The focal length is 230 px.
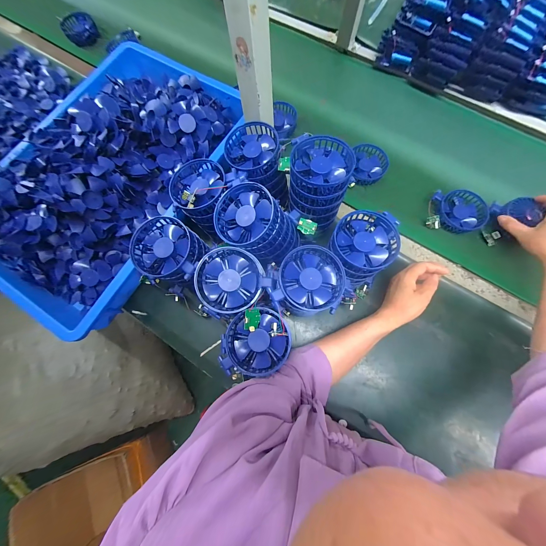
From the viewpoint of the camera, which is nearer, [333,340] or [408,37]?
[333,340]

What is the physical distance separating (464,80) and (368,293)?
1.875 feet

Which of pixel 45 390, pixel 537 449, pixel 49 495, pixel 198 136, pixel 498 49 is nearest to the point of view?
pixel 537 449

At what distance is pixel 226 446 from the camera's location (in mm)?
173

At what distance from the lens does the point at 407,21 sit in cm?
54.5

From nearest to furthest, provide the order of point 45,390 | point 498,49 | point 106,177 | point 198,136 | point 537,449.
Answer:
point 537,449 < point 106,177 < point 198,136 < point 498,49 < point 45,390

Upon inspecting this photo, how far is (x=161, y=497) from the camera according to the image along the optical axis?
0.130 m

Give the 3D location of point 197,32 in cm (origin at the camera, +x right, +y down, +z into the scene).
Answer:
(-21.0, -66.8, 63.8)

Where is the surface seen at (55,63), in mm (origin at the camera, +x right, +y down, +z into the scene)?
(-576, -555, 607)

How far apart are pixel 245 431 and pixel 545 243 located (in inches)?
21.18

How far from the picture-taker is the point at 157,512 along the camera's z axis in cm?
12.6

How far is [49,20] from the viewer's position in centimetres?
65.4

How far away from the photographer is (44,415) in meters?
0.715

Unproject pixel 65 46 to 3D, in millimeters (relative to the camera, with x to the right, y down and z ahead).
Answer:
(-572, -626, 633)

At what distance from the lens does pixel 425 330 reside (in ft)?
1.417

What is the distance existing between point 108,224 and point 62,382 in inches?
24.32

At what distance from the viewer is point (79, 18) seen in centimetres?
63.6

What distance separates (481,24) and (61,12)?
110.0 cm

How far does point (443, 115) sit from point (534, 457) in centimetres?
69.7

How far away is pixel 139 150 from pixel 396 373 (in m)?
0.645

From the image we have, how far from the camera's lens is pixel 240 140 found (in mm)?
383

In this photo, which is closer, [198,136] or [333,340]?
[333,340]

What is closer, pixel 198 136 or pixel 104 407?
pixel 198 136
